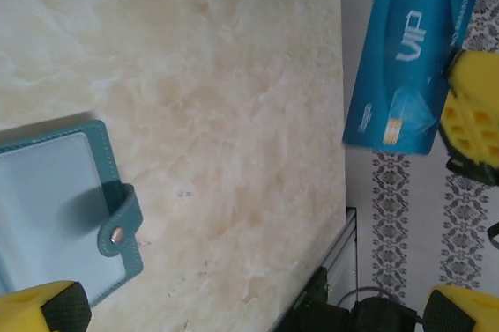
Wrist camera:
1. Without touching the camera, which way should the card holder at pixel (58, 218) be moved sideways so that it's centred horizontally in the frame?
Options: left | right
right
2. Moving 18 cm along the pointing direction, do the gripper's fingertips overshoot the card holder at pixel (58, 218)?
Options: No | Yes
Yes
